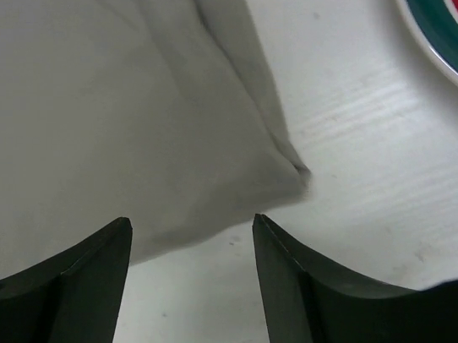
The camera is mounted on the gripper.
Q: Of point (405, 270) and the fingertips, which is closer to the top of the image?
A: the fingertips
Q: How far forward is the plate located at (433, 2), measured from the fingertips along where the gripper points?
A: roughly 2.7 in
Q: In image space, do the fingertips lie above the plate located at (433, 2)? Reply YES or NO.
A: NO
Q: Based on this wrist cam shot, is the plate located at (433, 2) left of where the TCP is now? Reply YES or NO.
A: NO
